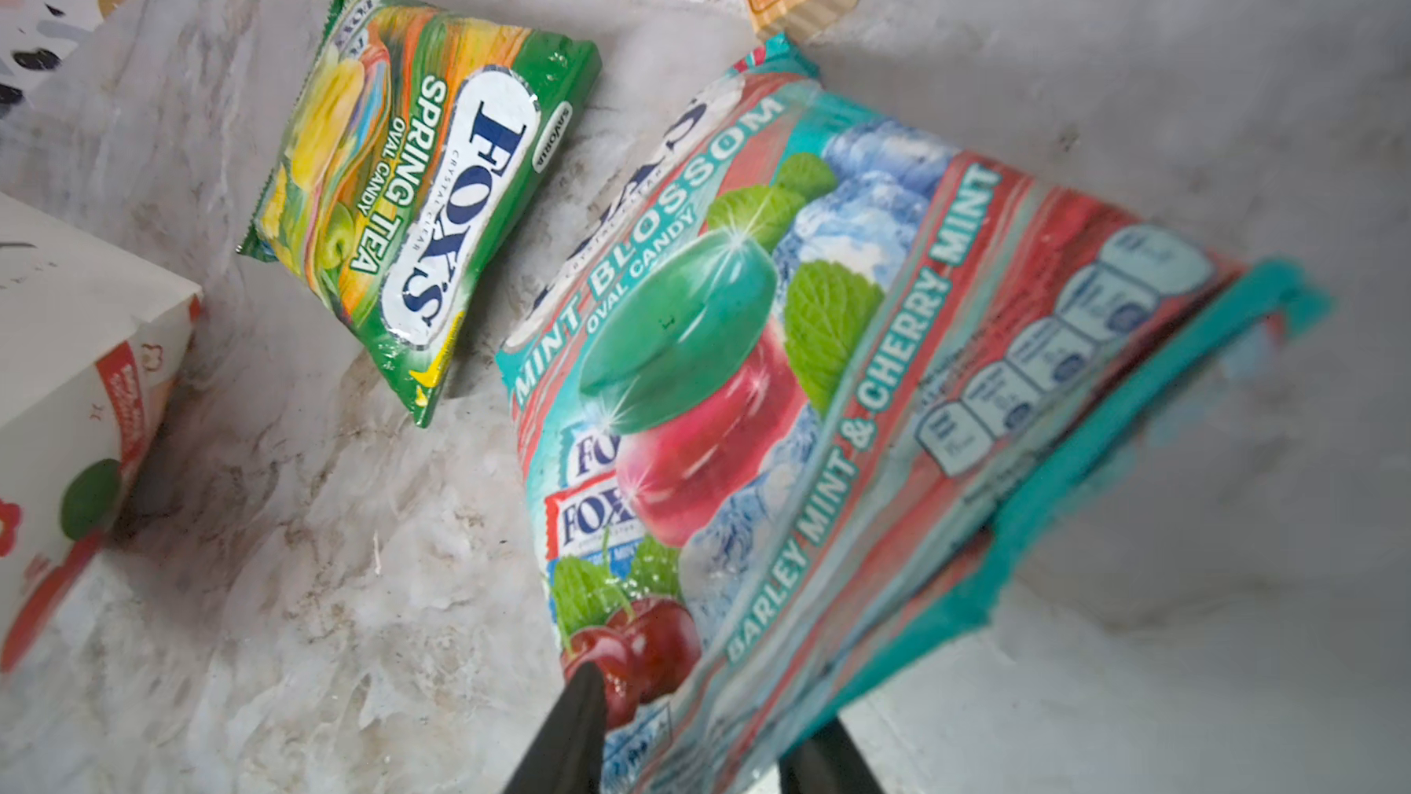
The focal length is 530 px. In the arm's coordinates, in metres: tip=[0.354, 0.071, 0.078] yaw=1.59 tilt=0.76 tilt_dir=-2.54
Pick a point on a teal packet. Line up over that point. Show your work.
Teal packet: at (764, 377)
Spot straight below the gripper: (684, 689)
Error right in the image ~ 0.016 m
Error up in the image ~ 0.053 m
Image right, in the arm's axes = (cos(yaw), sin(yaw)) = (cos(1.59), sin(1.59)) = (-0.019, 1.000)
Image up, in the arm's axes = (-sin(yaw), cos(yaw)) = (-1.000, -0.019)
Move = error right * image right + error up * image up = 0.016 * (-0.019, 1.000) + 0.053 * (-1.000, -0.019) = (-0.053, 0.015) m
New position = tip + move = (0.354, 0.071) + (-0.053, 0.015) = (0.301, 0.086) m
Length of the move = sqrt((-0.053)**2 + 0.015**2) = 0.055 m
Lined up already (within 0.02 m)? 0.055 >= 0.02, so no
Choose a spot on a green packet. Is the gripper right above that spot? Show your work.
Green packet: at (413, 188)
Spot straight below the gripper: (684, 689)
Error right in the image ~ -0.128 m
Error up in the image ~ 0.134 m
Image right, in the arm's axes = (cos(yaw), sin(yaw)) = (cos(1.59), sin(1.59)) = (-0.019, 1.000)
Image up, in the arm's axes = (-sin(yaw), cos(yaw)) = (-1.000, -0.019)
Move = error right * image right + error up * image up = -0.128 * (-0.019, 1.000) + 0.134 * (-1.000, -0.019) = (-0.132, -0.131) m
New position = tip + move = (0.354, 0.071) + (-0.132, -0.131) = (0.222, -0.060) m
Length of the move = sqrt((-0.132)**2 + (-0.131)**2) = 0.186 m
Lined up (within 0.02 m)? 0.186 >= 0.02, so no
